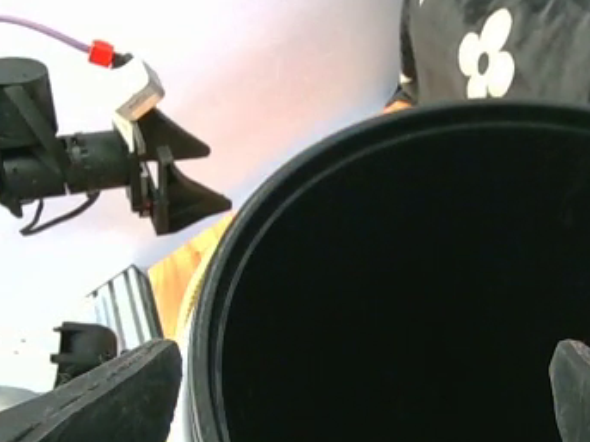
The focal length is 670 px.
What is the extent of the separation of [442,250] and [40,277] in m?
0.92

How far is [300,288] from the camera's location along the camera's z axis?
0.28 metres

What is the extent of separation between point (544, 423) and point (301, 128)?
80.1 centimetres

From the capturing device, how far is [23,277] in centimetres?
109.4

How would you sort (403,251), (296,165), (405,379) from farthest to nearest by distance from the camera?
(405,379), (403,251), (296,165)

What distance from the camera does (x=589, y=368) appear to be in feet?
0.38

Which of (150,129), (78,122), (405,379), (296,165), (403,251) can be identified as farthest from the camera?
(78,122)

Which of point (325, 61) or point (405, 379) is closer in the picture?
point (405, 379)

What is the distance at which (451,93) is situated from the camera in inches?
30.73

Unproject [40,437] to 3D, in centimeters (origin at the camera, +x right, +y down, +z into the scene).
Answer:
(-3.4, 3.0, 9.5)

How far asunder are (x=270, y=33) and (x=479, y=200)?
2.566 ft

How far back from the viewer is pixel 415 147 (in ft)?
0.92

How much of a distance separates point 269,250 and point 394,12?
89.5 cm

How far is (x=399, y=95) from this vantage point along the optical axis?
1.10 metres

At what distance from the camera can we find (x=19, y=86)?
0.60 meters

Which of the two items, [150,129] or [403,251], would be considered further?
[150,129]

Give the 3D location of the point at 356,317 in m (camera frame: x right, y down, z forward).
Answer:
(0.031, 0.047, 0.324)

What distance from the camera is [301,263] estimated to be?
10.87 inches

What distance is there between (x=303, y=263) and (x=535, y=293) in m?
0.13

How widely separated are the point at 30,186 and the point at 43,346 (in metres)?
0.23

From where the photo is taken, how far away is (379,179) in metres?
0.28

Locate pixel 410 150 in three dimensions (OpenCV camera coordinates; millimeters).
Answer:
(49, -30, 280)

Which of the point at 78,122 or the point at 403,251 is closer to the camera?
the point at 403,251
